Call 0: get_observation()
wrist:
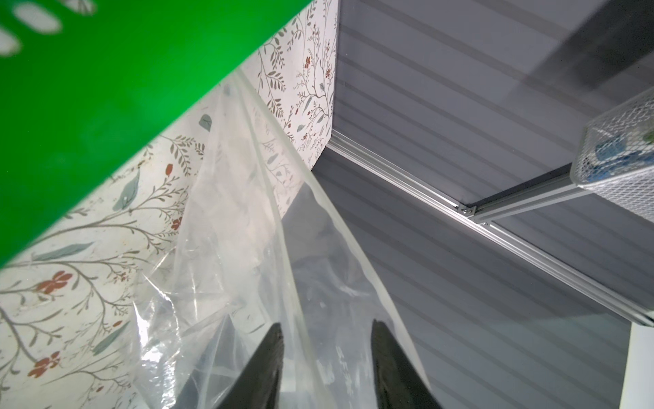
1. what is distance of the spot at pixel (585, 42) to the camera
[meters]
0.251 metres
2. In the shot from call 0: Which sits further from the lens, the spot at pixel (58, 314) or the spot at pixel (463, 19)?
the spot at pixel (463, 19)
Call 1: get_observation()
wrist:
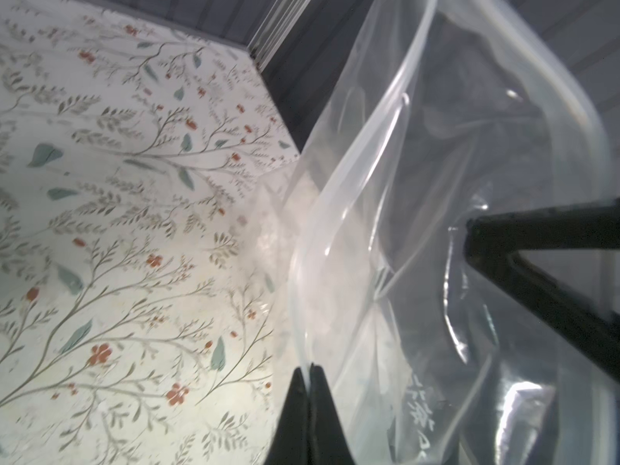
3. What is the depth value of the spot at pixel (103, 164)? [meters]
0.277 metres
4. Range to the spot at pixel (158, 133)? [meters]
0.336 metres
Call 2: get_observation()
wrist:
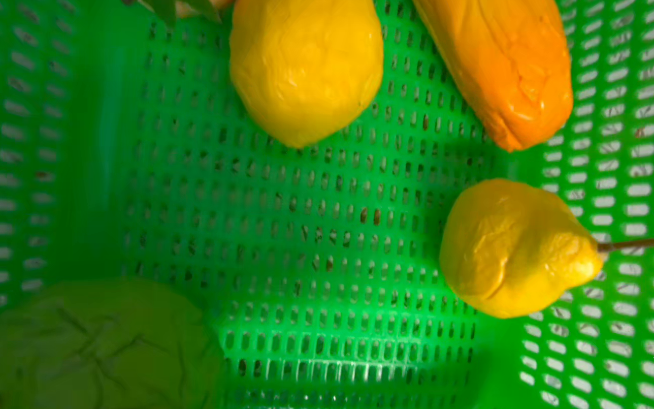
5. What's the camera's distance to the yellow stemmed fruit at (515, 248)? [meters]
0.121 metres
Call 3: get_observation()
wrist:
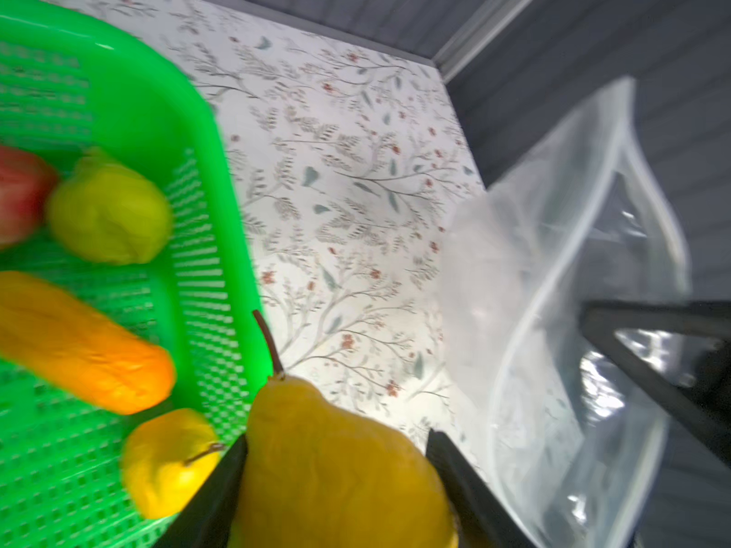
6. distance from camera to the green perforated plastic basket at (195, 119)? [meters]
0.191 metres
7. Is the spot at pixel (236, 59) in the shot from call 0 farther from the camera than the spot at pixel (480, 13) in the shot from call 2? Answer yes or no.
no
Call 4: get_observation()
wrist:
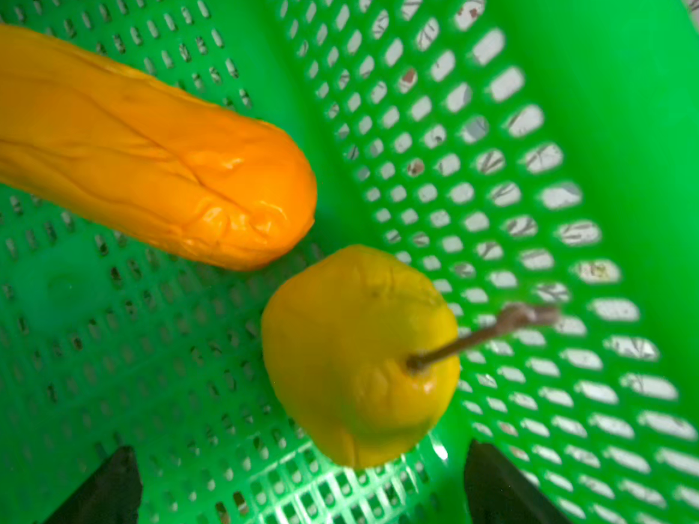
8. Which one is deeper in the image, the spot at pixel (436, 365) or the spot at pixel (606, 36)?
the spot at pixel (436, 365)
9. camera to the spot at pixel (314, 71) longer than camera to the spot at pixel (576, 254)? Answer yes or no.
yes
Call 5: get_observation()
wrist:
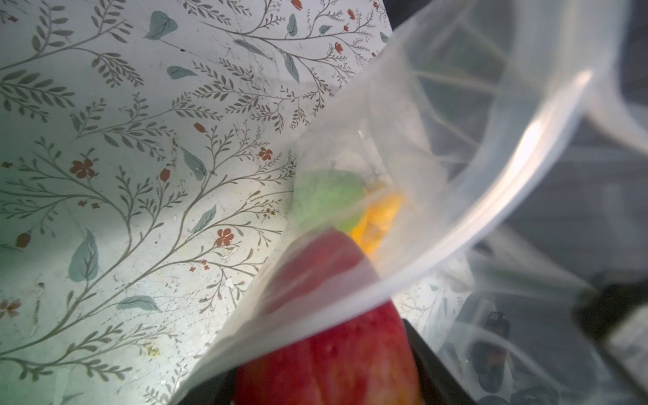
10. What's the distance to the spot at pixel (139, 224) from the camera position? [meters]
0.176 metres
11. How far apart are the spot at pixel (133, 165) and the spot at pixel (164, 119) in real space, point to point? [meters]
0.044 metres
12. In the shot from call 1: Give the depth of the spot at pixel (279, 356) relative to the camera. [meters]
0.334 metres
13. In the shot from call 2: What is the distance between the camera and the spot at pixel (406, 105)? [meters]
0.170 metres
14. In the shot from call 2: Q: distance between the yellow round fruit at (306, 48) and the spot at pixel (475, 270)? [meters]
0.097 metres
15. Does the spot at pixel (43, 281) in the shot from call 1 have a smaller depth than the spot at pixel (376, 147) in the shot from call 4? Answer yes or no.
no
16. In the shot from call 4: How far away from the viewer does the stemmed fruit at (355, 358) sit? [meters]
0.094 metres
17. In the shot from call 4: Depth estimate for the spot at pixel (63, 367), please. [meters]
0.127 metres
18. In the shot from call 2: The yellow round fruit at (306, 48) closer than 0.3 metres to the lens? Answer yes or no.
yes
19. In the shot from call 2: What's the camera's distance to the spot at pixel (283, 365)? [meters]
0.152 metres
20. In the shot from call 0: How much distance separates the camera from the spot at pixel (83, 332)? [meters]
0.188 metres
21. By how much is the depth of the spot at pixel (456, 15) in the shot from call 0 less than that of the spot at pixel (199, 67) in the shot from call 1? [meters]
0.142 metres
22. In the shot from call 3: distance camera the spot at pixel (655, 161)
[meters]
0.491 metres
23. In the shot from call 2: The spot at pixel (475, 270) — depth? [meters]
0.131 metres
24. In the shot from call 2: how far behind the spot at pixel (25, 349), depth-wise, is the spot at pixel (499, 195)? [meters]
0.047 metres
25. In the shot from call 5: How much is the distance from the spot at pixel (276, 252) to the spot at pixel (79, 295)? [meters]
0.141 metres
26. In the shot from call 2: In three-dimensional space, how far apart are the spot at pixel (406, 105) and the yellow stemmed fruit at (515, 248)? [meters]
0.083 metres
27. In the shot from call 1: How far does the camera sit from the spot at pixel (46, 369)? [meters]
0.197 metres
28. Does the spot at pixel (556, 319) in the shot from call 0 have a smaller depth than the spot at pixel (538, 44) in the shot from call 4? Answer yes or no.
no
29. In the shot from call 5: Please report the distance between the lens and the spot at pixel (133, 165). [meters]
0.178 metres
